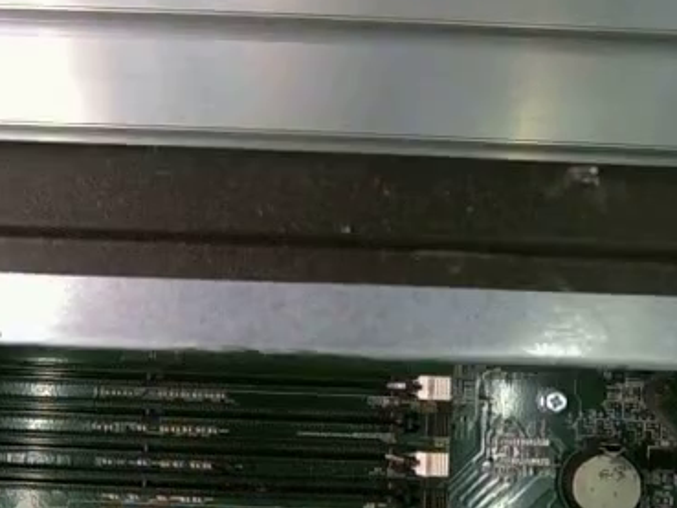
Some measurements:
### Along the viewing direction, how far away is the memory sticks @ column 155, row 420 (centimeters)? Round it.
20 centimeters

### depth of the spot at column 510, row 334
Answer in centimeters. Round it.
7 centimeters

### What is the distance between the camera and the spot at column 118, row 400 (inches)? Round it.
8 inches

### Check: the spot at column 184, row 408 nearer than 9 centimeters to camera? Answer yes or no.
no

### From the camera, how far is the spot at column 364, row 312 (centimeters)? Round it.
7 centimeters

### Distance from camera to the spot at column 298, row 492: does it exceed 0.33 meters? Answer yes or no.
no

